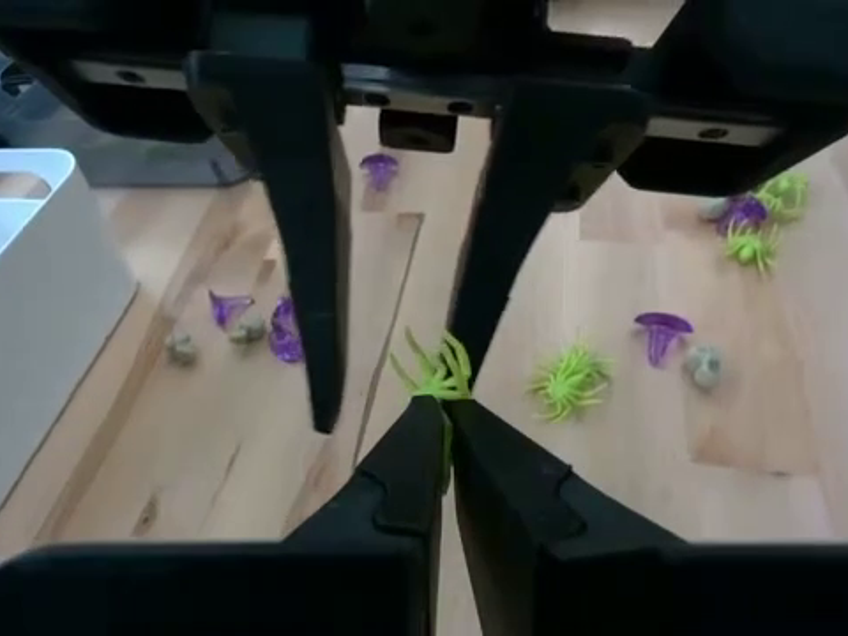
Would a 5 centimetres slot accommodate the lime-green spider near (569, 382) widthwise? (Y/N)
Y
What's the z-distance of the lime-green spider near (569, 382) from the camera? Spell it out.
twenty-four centimetres
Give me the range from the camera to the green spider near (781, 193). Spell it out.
twenty-nine centimetres
